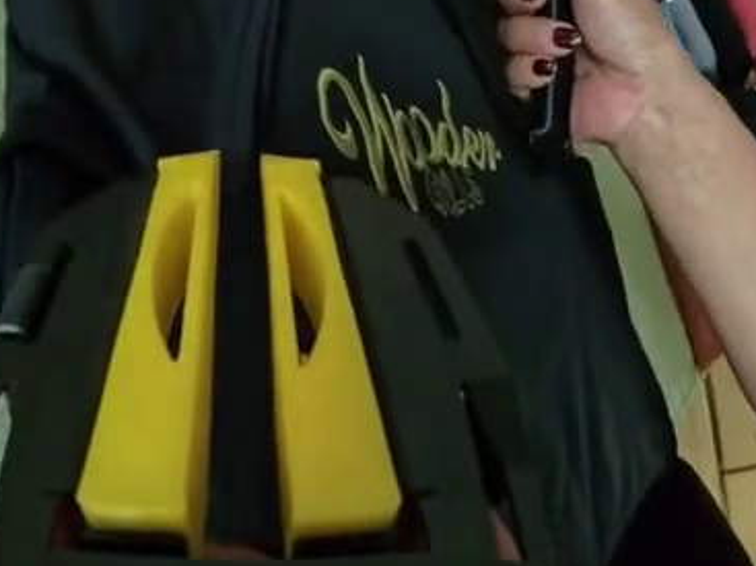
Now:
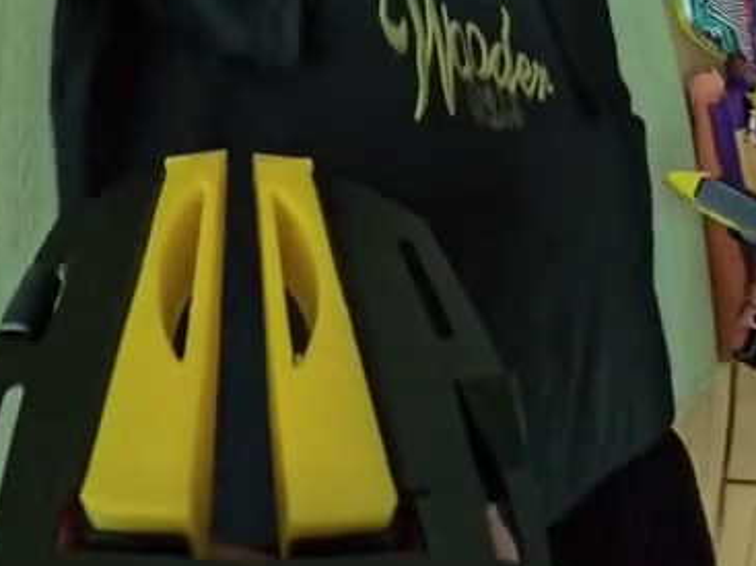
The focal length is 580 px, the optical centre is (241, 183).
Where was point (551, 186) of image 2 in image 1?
[521, 255]
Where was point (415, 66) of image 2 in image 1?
[369, 170]
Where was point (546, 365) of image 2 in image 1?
[554, 439]
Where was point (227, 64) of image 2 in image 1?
hidden
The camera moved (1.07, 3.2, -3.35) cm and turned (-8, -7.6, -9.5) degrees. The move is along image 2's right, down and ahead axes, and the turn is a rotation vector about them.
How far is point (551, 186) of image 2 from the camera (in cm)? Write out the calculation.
In image 1: (521, 255)
Lens distortion: too large to triangulate
Estimated depth ≈ 37.5 cm
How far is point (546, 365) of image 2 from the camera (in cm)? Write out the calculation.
In image 1: (554, 439)
Lens distortion: too large to triangulate
Estimated depth ≈ 34.5 cm
